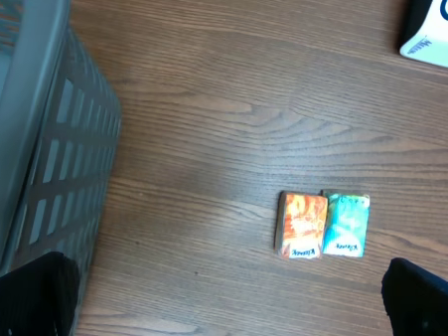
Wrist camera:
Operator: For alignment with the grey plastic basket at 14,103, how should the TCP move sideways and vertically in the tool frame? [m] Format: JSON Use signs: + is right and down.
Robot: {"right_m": -0.076, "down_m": -0.039}
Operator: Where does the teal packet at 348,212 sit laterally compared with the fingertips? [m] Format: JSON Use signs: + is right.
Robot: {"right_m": 0.142}
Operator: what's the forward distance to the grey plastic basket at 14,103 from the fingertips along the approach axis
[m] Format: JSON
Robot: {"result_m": 0.041}
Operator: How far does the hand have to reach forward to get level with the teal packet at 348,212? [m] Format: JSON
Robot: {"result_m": 0.240}
